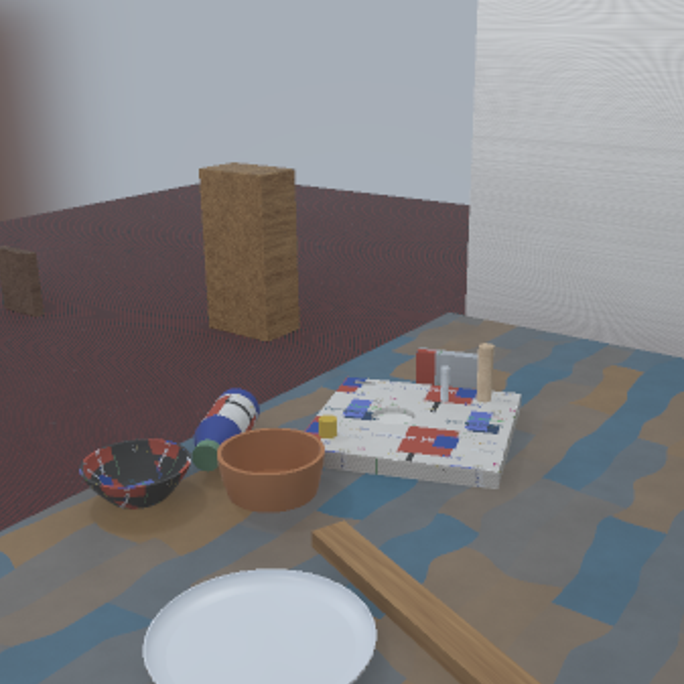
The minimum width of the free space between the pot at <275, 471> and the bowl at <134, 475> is 3cm.
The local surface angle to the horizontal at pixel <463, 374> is 90°.
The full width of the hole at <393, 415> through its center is 5cm.
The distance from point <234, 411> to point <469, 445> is 26cm.
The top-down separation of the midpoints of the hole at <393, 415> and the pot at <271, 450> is 19cm.
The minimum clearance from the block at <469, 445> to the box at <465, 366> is 4cm.
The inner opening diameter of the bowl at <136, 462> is 10cm.
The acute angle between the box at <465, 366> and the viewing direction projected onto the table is 69°.
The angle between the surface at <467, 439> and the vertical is 90°.
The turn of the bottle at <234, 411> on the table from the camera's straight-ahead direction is 9°.
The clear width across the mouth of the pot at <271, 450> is 10cm.
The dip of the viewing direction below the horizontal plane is 19°.
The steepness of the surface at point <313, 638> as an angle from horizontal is 0°.
